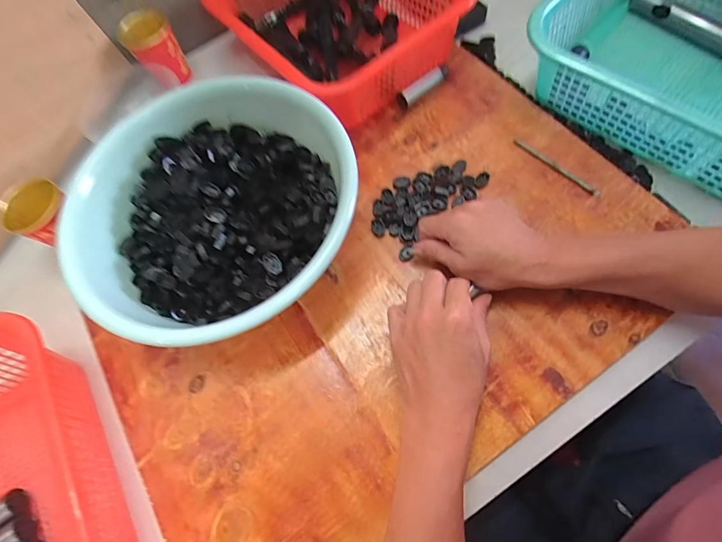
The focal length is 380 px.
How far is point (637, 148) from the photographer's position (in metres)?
0.44

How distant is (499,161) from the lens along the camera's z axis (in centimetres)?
45.8

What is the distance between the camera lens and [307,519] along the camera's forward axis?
34.2cm

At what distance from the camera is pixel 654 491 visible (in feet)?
1.35

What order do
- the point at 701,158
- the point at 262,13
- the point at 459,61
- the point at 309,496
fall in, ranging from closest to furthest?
the point at 309,496, the point at 701,158, the point at 459,61, the point at 262,13

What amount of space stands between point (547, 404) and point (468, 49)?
483mm

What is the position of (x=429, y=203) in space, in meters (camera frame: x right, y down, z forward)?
(0.080, -0.080, 0.443)

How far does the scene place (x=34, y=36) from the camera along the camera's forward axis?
0.47 metres

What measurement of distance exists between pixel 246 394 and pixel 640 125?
0.51 meters

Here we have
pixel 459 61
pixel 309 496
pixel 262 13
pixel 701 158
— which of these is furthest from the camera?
pixel 262 13

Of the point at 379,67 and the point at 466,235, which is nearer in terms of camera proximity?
the point at 466,235

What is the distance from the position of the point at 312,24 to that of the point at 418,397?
0.53 meters

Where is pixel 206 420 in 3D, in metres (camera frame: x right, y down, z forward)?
(-0.158, 0.153, 0.385)

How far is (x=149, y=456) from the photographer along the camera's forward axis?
37.7 cm

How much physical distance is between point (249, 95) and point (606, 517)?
603mm

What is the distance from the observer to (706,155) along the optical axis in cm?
38.3

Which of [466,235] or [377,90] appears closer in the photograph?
[466,235]

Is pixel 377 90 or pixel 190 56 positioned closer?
pixel 377 90

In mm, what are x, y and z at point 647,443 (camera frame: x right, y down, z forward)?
(349, 210, 460)

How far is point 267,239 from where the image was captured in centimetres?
38.5

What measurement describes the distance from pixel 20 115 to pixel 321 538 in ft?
1.97

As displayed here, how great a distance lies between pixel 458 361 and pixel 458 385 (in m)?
0.02

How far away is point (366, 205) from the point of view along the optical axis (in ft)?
1.50
